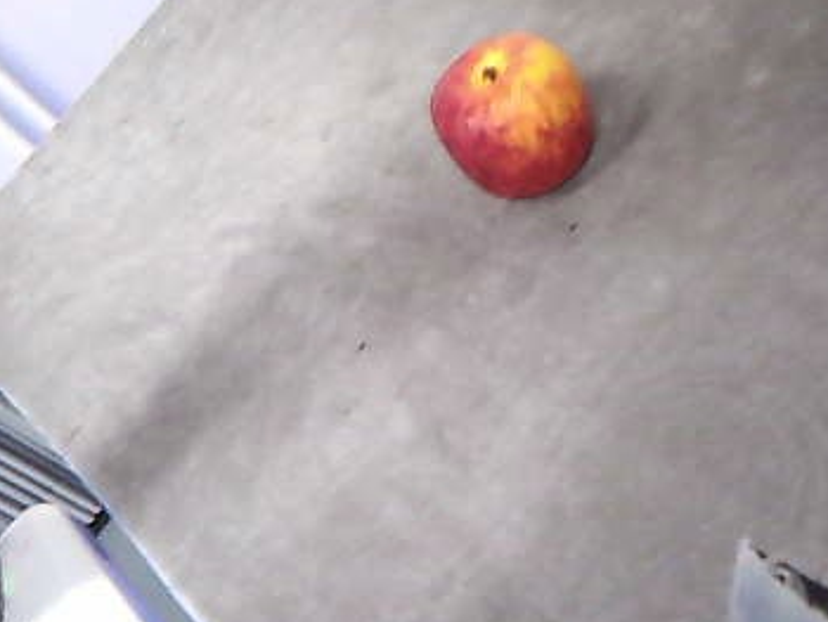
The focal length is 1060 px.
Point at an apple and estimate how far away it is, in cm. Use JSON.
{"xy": [512, 114], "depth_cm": 47.9}
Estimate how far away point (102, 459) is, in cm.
60.9
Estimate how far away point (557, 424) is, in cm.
44.5
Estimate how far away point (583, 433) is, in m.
0.43
